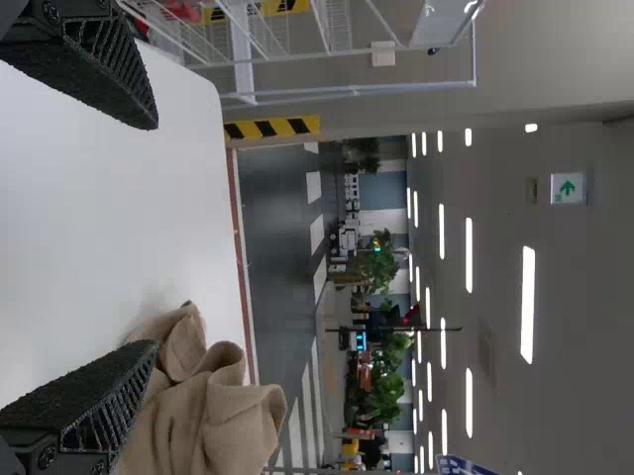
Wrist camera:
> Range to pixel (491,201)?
532.3 cm
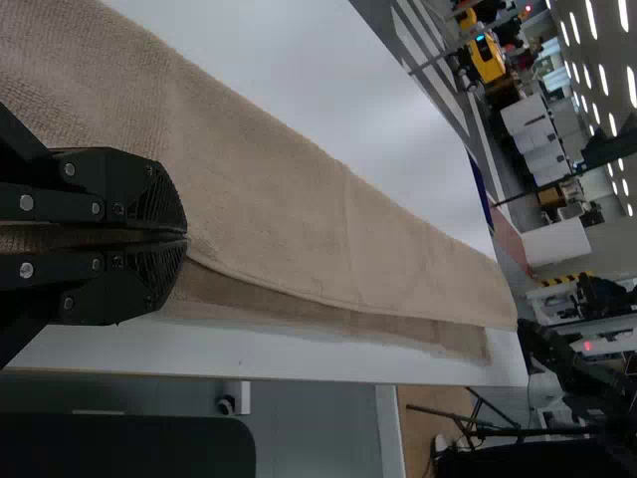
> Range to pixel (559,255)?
609.4 cm
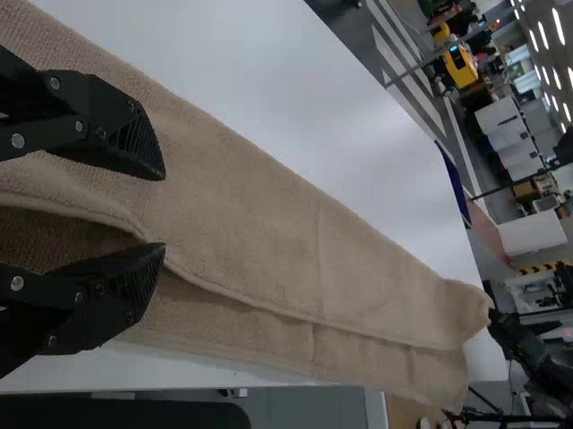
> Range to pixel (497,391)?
299.2 cm
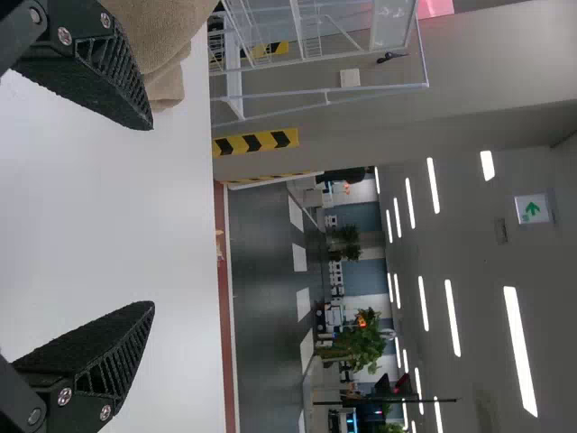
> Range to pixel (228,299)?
304.2 cm
